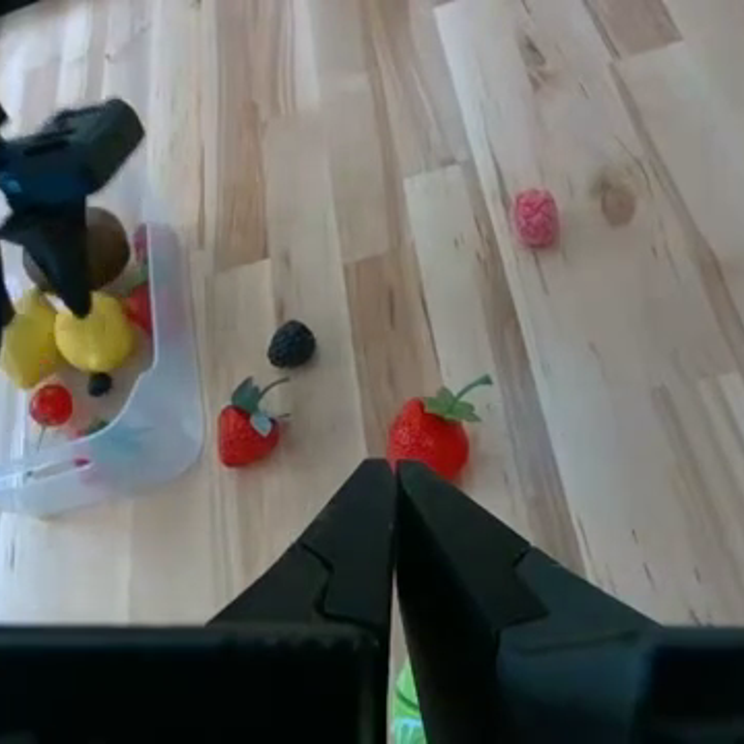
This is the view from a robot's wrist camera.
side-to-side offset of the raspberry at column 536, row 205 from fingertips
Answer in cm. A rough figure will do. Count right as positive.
+9

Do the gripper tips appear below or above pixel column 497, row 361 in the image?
below

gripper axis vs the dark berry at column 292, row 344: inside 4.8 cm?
no

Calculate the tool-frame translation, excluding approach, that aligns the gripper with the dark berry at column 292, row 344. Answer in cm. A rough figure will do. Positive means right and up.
[-4, -5]

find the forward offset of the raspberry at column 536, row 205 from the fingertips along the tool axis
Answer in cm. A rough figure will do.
26

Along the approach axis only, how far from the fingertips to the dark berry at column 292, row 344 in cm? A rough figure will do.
24

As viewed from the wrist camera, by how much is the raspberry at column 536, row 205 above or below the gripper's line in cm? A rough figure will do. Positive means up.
+2

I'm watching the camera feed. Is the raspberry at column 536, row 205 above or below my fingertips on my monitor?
above

